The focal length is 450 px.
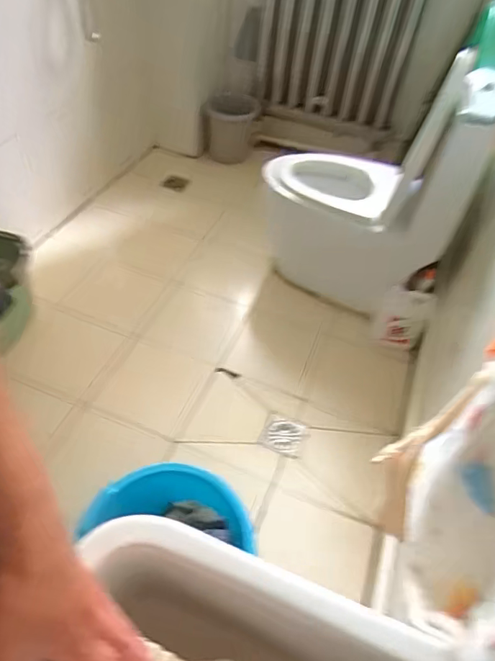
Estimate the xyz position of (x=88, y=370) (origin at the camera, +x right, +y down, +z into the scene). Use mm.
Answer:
(-497, 125, 1424)

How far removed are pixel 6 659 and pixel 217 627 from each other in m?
0.302

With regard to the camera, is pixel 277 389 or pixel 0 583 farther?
pixel 277 389

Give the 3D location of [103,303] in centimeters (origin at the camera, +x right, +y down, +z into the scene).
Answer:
(-58.5, -10.9, 184.4)

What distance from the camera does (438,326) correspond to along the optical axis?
1449mm

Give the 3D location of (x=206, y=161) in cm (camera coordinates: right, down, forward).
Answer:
(-20.2, -82.3, 221.6)

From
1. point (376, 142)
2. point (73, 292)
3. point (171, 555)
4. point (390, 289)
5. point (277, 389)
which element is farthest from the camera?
point (376, 142)

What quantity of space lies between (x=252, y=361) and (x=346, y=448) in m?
0.407

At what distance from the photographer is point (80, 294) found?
184.9cm

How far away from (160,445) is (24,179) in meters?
1.086

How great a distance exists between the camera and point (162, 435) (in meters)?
1.331

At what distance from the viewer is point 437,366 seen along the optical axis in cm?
141.2

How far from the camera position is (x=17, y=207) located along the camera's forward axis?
169.9cm

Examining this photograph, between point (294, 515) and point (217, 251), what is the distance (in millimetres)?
1071

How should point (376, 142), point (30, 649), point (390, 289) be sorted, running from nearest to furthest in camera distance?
point (30, 649) < point (390, 289) < point (376, 142)

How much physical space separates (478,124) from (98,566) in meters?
1.289

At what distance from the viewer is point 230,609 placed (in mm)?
449

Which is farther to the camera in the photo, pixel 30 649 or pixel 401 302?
pixel 401 302

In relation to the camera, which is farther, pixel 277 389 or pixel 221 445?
pixel 277 389

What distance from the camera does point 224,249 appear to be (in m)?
1.847

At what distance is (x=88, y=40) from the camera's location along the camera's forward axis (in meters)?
1.574

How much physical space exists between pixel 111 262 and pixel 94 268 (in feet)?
0.245

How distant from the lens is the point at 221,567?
403 millimetres
